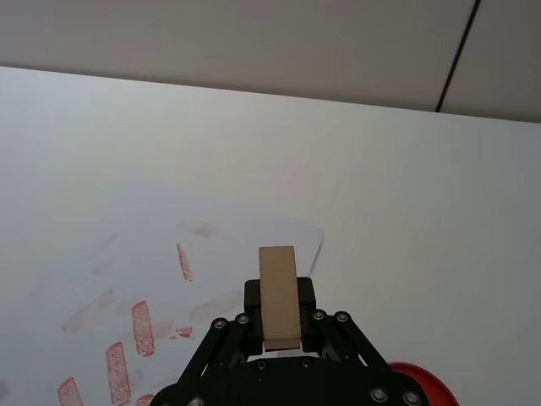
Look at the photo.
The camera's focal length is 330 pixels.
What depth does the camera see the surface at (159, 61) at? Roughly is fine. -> 42 centimeters.
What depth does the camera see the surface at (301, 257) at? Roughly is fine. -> 27 centimeters.
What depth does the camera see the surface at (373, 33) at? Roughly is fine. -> 31 centimeters.
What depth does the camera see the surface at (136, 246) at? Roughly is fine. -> 29 centimeters.
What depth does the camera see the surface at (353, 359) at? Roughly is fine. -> 12 centimeters.
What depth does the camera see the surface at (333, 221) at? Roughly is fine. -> 28 centimeters.
